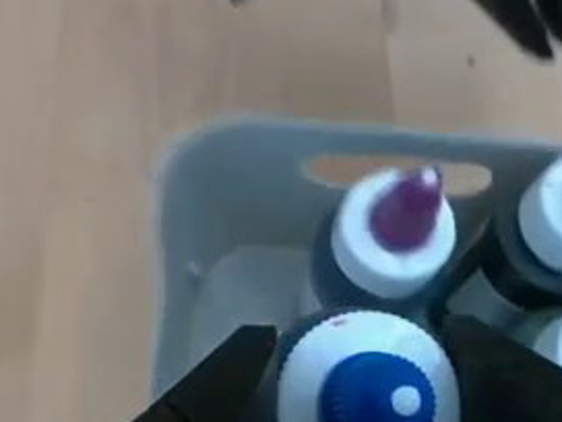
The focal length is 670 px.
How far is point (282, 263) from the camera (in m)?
0.249
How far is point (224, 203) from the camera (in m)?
0.214
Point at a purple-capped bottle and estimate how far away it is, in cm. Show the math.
Pixel: (383, 247)
Edges: (317, 238), (454, 243)
Size in the image = sqrt((454 - 317)^2 + (243 - 238)^2) = 137 px
True size ≈ 3.3 cm
Depth = focal length * true size / size in the image = 670 * 3.3 / 137 = 16.1 cm
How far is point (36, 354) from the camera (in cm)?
23.3
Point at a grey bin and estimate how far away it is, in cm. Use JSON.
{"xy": [244, 205], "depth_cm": 22.2}
